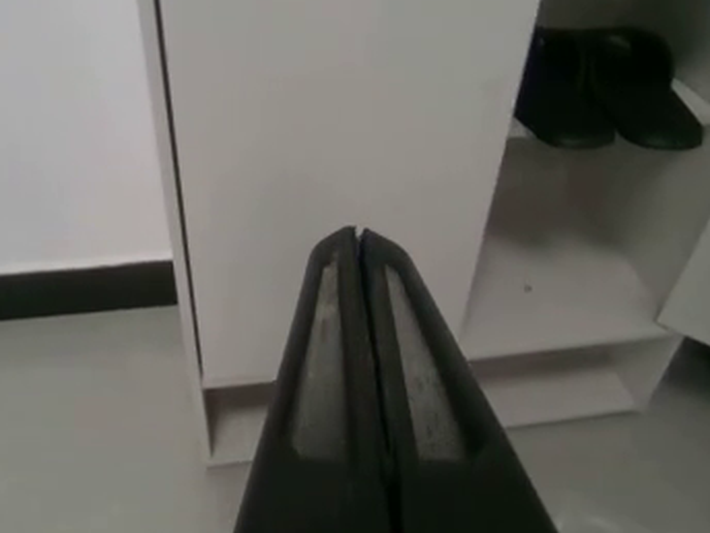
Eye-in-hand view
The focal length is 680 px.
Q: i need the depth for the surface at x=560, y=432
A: 909 millimeters
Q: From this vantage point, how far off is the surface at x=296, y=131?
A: 528 millimeters
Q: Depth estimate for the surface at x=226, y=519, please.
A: 774 millimeters
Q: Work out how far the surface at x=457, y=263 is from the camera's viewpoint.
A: 670 millimeters
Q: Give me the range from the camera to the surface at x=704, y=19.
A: 743 millimeters
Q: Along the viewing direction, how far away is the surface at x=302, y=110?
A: 519 millimeters
